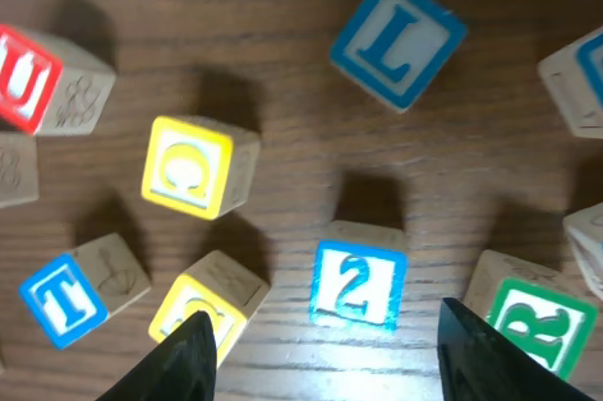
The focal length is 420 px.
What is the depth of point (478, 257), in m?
0.158
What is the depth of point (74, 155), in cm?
18.3
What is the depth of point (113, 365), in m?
0.196
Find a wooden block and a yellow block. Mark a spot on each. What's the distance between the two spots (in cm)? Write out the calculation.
Wooden block: at (205, 152), depth ≈ 13.9 cm
Yellow block: at (189, 299), depth ≈ 14.9 cm
Offset in the image plane ≈ 5.3 cm
Depth offset = 14.9 − 13.9 = 1.0 cm
Straight-line distance = √(offset in the image plane² + depth offset²) = √(5.3² + 1.0²) = 5.4 cm
